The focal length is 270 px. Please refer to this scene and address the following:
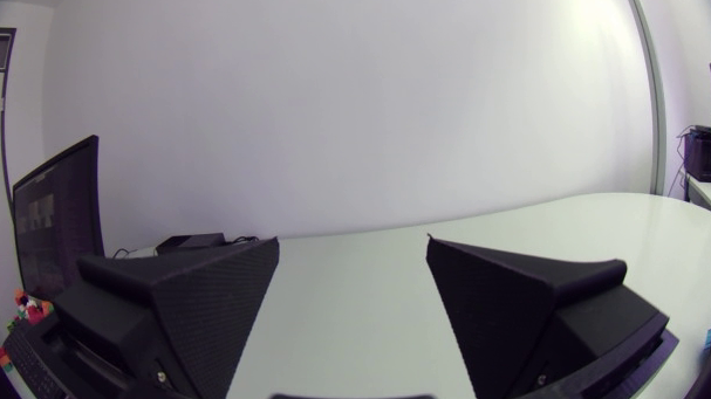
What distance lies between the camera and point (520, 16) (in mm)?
594

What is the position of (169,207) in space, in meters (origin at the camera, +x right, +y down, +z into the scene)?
(-0.720, 0.048, 0.851)

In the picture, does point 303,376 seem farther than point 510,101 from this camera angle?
No

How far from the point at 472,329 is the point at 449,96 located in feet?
2.457

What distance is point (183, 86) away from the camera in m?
0.705

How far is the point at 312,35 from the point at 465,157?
0.585m

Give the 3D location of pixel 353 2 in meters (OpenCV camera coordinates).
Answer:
(-0.004, -0.570, 0.622)

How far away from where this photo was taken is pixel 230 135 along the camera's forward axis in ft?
2.484

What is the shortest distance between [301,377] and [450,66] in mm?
817

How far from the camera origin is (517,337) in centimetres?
5.4

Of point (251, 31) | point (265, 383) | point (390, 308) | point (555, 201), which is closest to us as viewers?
point (265, 383)

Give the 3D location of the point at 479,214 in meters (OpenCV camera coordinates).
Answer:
(0.406, 0.056, 0.807)

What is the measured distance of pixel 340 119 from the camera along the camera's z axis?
737mm

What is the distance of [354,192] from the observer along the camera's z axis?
2.636ft

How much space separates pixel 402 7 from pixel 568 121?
2.272 ft

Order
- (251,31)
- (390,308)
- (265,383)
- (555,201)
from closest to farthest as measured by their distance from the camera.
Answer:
1. (265,383)
2. (390,308)
3. (251,31)
4. (555,201)

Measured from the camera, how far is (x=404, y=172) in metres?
0.778

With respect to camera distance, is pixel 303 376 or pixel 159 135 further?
pixel 159 135

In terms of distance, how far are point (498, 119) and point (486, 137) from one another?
2.75 inches

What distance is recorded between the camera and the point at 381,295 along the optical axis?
0.501 meters

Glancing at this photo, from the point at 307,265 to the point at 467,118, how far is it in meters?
0.614

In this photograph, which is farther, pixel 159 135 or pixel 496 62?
pixel 159 135

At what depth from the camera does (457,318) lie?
0.292 feet
